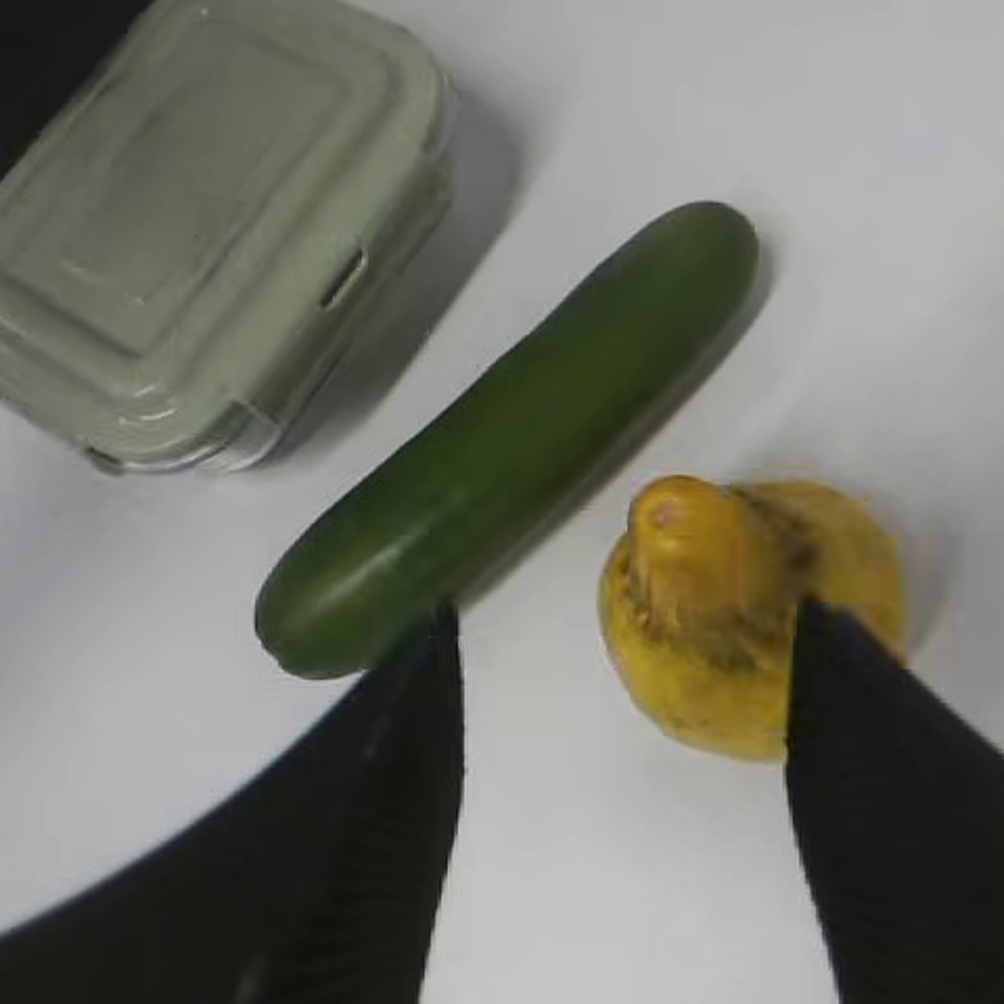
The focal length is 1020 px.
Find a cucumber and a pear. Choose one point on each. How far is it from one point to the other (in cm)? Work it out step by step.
Cucumber: pixel (515, 459), depth: about 26.4 cm
Pear: pixel (747, 609), depth: about 21.2 cm
Difference in the image plane: about 6.3 cm
Depth difference = 26.4 - 21.2 = 5.2 cm
Distance = sqrt(difference in the image plane^2 + depth difference^2) = sqrt(6.3^2 + 5.2^2) = 8.2 cm
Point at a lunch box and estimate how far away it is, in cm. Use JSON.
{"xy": [191, 233], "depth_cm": 27.1}
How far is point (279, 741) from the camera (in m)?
0.29
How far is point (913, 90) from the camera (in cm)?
33.1
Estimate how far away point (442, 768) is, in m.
0.11
